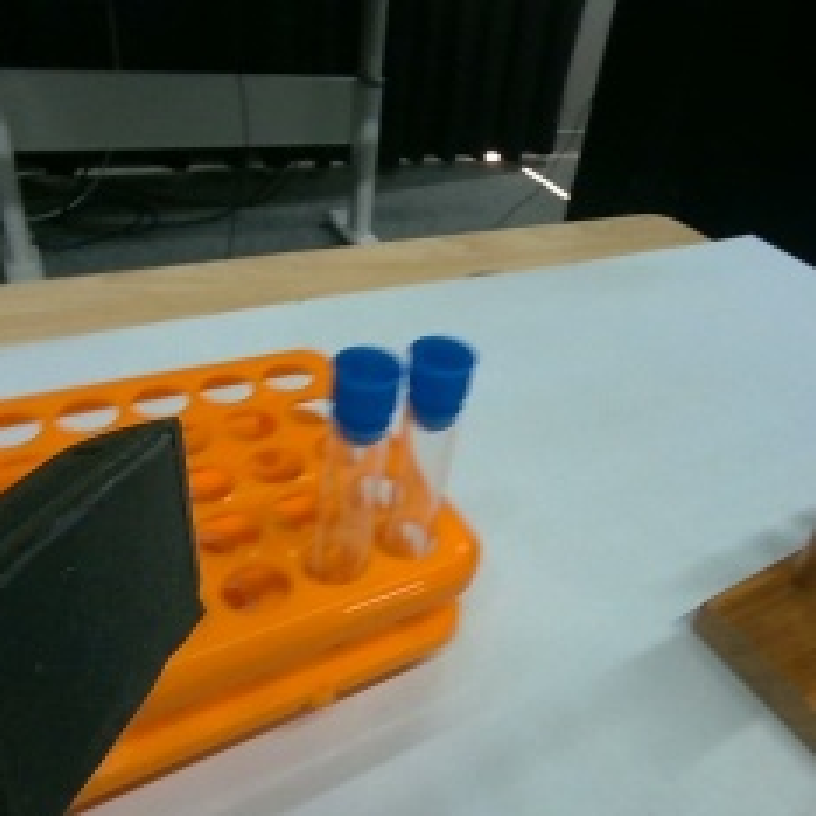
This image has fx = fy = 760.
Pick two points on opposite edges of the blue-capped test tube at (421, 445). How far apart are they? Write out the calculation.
Real size ≈ 1.5 cm
Edge pixels: (398, 441), (453, 451)
Size in pixels = sqrt((453 - 398)^2 + (451 - 441)^2) = 56 px
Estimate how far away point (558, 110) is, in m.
2.62
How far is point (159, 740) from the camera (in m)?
0.19
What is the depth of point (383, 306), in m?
0.43
